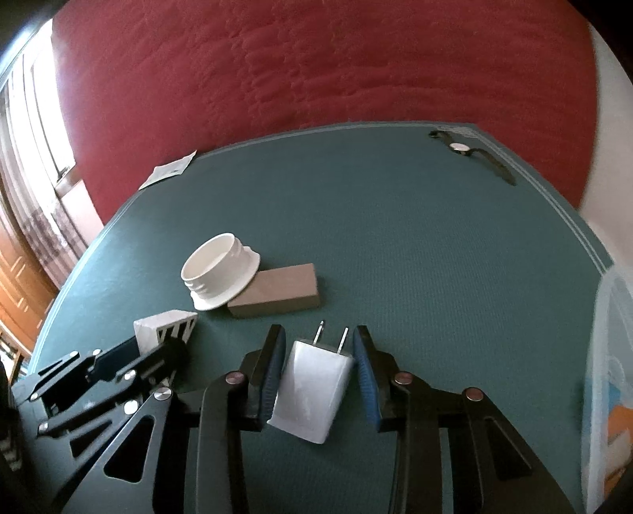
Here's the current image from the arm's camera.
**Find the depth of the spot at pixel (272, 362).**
Looks like 9.1 cm.

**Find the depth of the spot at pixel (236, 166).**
Looks like 35.8 cm.

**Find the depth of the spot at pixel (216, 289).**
Looks like 15.2 cm.

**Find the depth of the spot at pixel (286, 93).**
Looks like 39.2 cm.

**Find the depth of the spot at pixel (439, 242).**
Looks like 17.4 cm.

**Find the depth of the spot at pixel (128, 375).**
Looks like 8.4 cm.

